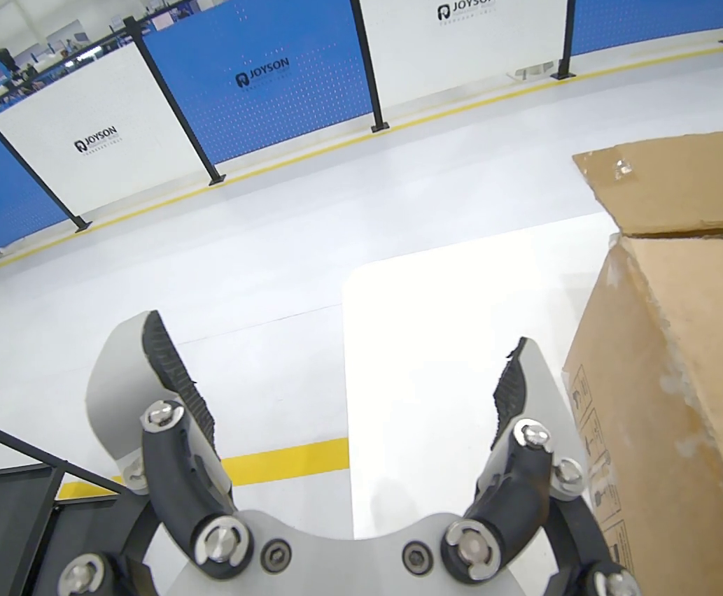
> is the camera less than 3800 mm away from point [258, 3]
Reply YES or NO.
YES
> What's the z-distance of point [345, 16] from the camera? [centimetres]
I'd say 226 cm.
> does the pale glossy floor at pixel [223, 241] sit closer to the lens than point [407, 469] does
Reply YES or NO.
NO
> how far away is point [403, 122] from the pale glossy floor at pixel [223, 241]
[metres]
Somewhere around 1.66 m.
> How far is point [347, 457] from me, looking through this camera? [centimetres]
Roughly 98 cm.
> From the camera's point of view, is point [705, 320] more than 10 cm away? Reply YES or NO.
YES
